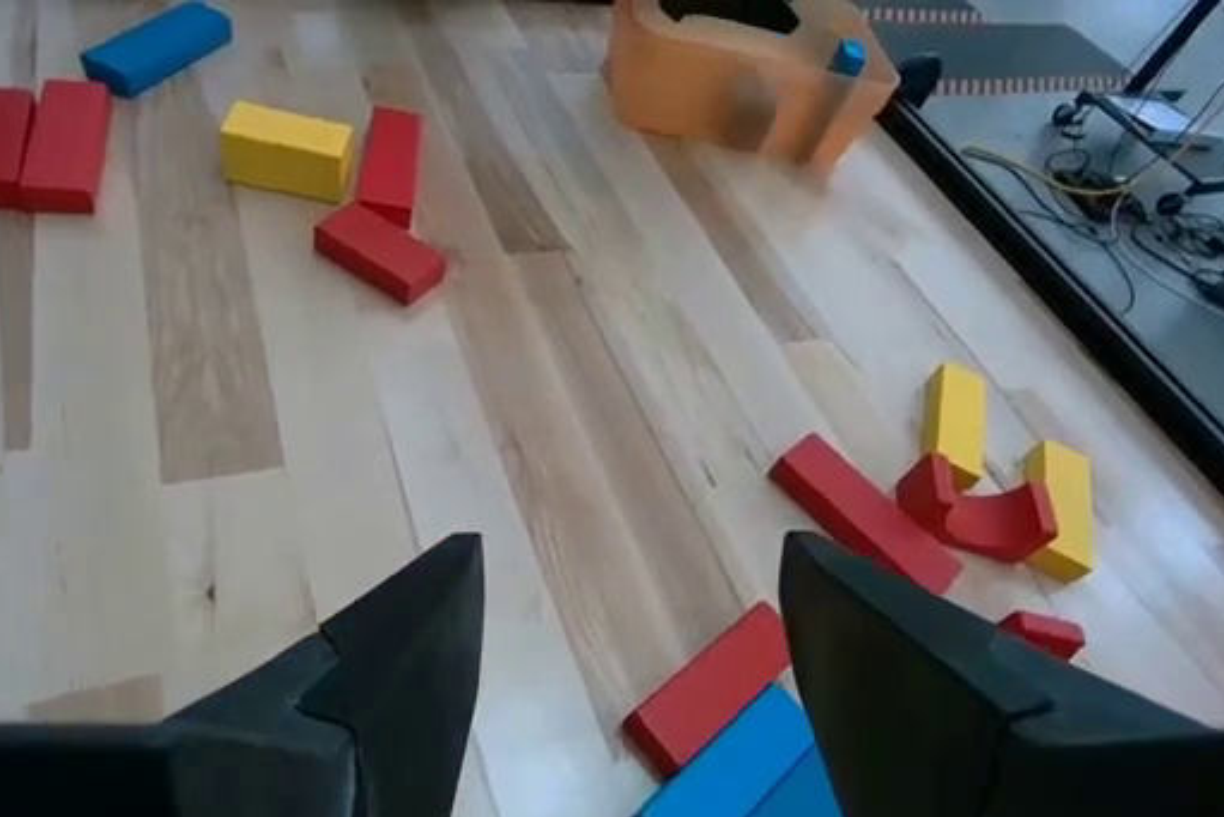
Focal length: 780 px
<question>How much length does the yellow block @ (283, 147) have (metres)? A rough figure will do.</question>
<answer>0.06</answer>
<question>Before the grasp: does the yellow block @ (283, 147) fit within a 0.1 m grip aperture?</question>
<answer>yes</answer>
<question>What depth does the camera see the yellow block @ (283, 147) at (metres)? A rough figure will do.</question>
<answer>0.39</answer>
<question>Depth reading at the red block @ (698, 703) (metres)? A rough figure will do.</question>
<answer>0.28</answer>
<question>Let me know the depth of the blue block @ (707, 799). [metres] A rough figure will do.</question>
<answer>0.26</answer>
